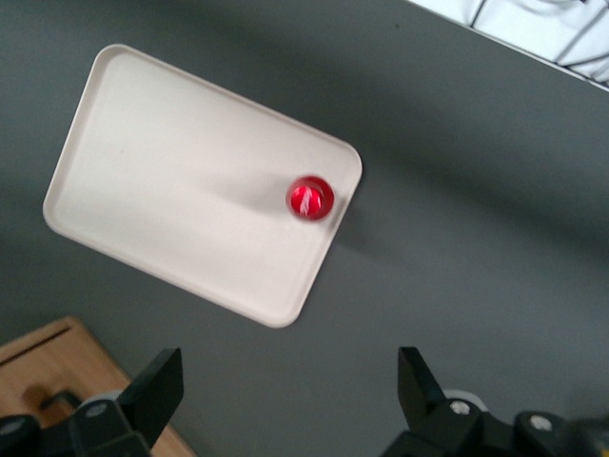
wondering how long the tray at <181, 171> is
A) 39 centimeters
B) 22 centimeters
Answer: A
How broad is the tray at <181, 171>?
A) 47 centimeters
B) 27 centimeters
C) 16 centimeters
D) 9 centimeters
Answer: B
